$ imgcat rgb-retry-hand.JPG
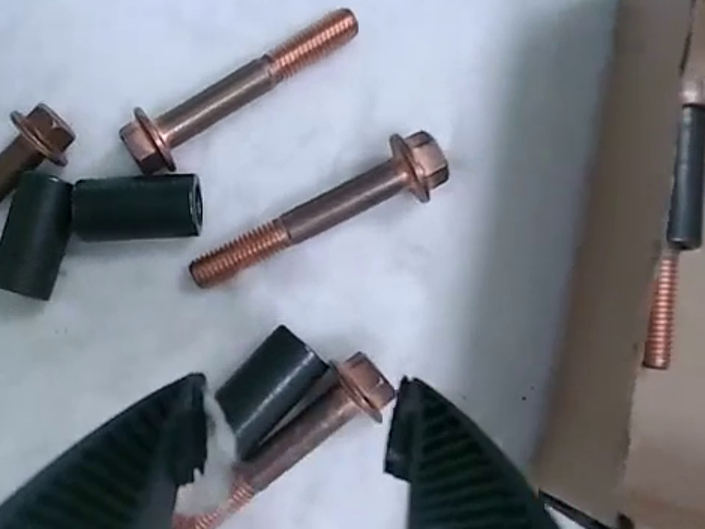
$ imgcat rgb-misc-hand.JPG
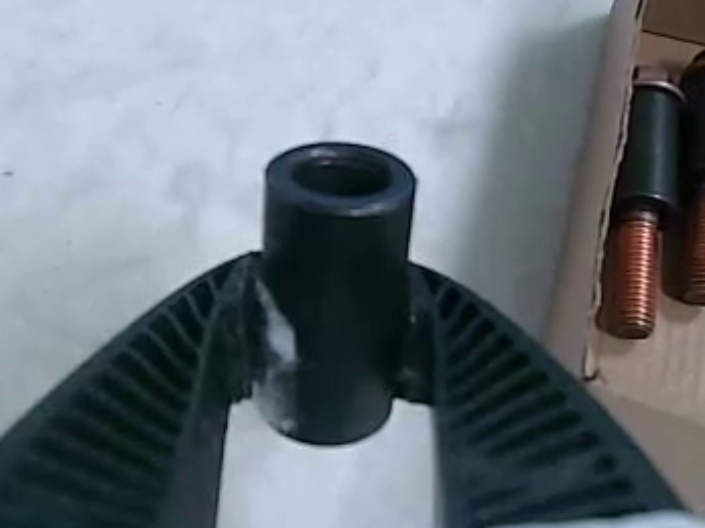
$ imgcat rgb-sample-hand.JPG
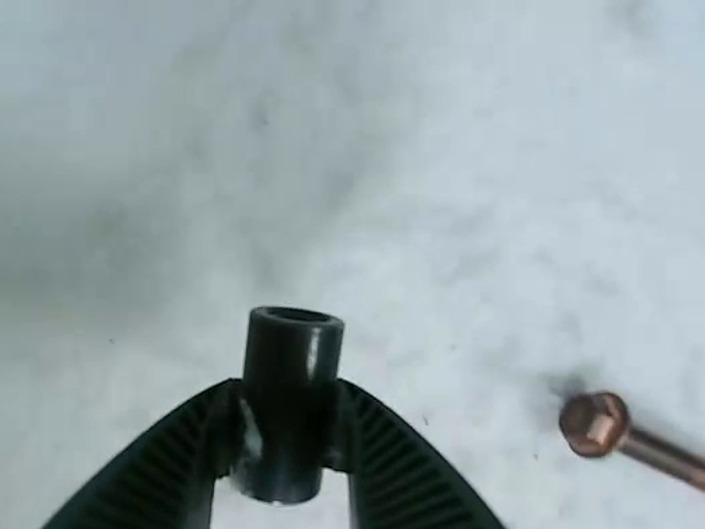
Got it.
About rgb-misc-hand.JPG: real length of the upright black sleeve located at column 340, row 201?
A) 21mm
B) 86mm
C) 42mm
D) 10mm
C
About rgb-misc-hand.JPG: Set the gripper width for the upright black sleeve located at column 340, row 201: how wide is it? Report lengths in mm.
21mm
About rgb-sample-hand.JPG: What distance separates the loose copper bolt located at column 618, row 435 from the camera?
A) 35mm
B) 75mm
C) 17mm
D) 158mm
D
